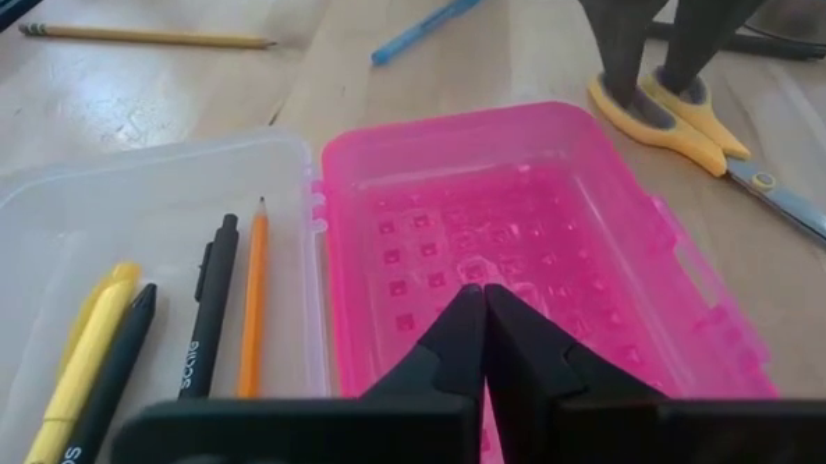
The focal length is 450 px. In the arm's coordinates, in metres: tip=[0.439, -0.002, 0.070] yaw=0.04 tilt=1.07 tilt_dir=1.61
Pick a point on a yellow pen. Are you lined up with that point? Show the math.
Yellow pen: at (94, 332)
Going straight down, the gripper lands at: (474, 415)
Error right in the picture ≈ -0.144 m
Error up in the picture ≈ 0.026 m
Picture right, in the arm's axes = (cos(yaw), sin(yaw)) = (cos(0.04), sin(0.04)) = (0.999, 0.040)
Picture up, in the arm's axes = (-sin(yaw), cos(yaw)) = (-0.040, 0.999)
Move = error right · picture right + error up · picture up = -0.144 · (0.999, 0.040) + 0.026 · (-0.040, 0.999) = (-0.145, 0.020) m
New position = tip + move = (0.439, -0.002) + (-0.145, 0.020) = (0.294, 0.018) m
Length of the move = √((-0.145)² + 0.020²) = 0.146 m
Lined up (within 0.02 m)? 0.146 ≥ 0.02, so no
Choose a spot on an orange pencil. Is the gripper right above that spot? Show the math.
Orange pencil: at (252, 337)
Going straight down, the gripper lands at: (474, 415)
Error right in the picture ≈ -0.086 m
Error up in the picture ≈ 0.028 m
Picture right, in the arm's axes = (cos(yaw), sin(yaw)) = (cos(0.04), sin(0.04)) = (0.999, 0.040)
Picture up, in the arm's axes = (-sin(yaw), cos(yaw)) = (-0.040, 0.999)
Move = error right · picture right + error up · picture up = -0.086 · (0.999, 0.040) + 0.028 · (-0.040, 0.999) = (-0.087, 0.025) m
New position = tip + move = (0.439, -0.002) + (-0.087, 0.025) = (0.352, 0.023) m
Length of the move = √((-0.087)² + 0.025²) = 0.091 m
Lined up (within 0.02 m)? 0.091 ≥ 0.02, so no
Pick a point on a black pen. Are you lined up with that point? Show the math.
Black pen: at (215, 276)
Going straight down, the gripper lands at: (474, 415)
Error right in the picture ≈ -0.108 m
Error up in the picture ≈ 0.054 m
Picture right, in the arm's axes = (cos(yaw), sin(yaw)) = (cos(0.04), sin(0.04)) = (0.999, 0.040)
Picture up, in the arm's axes = (-sin(yaw), cos(yaw)) = (-0.040, 0.999)
Move = error right · picture right + error up · picture up = -0.108 · (0.999, 0.040) + 0.054 · (-0.040, 0.999) = (-0.110, 0.050) m
New position = tip + move = (0.439, -0.002) + (-0.110, 0.050) = (0.329, 0.048) m
Length of the move = √((-0.110)² + 0.050²) = 0.121 m
Lined up (within 0.02 m)? 0.121 ≥ 0.02, so no
